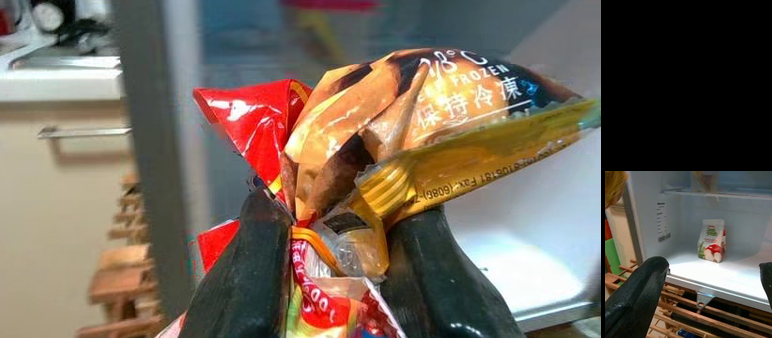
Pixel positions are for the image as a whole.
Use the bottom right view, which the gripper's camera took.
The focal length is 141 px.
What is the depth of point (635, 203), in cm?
31.2
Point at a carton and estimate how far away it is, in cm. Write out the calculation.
Position in the image: (712, 240)
Edges: (711, 219), (711, 261)
Size in pixels = 261 - 219 = 42 px
Real size ≈ 12.0 cm
Depth = focal length × real size / size in pixels = 141 × 12.0 / 42 = 40.3 cm
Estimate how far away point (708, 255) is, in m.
0.41
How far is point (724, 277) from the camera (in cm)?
34.8
